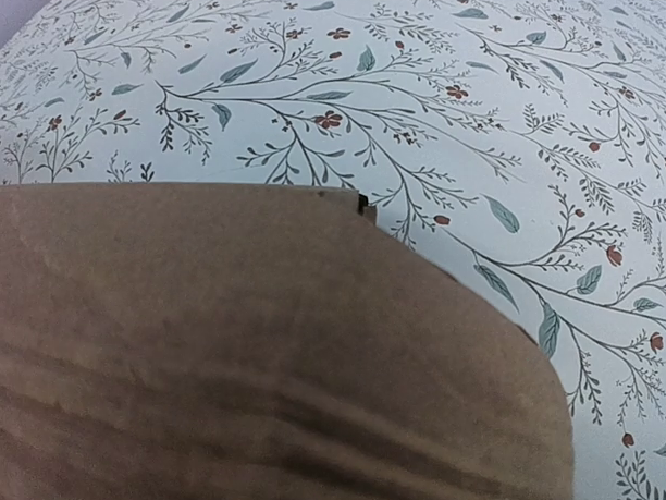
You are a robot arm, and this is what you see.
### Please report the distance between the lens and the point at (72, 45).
30.8 centimeters

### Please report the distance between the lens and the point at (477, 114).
21.4 centimeters

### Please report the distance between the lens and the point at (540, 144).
20.2 centimeters

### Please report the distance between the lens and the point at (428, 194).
19.2 centimeters

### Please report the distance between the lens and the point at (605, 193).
18.6 centimeters

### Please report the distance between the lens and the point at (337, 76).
23.4 centimeters

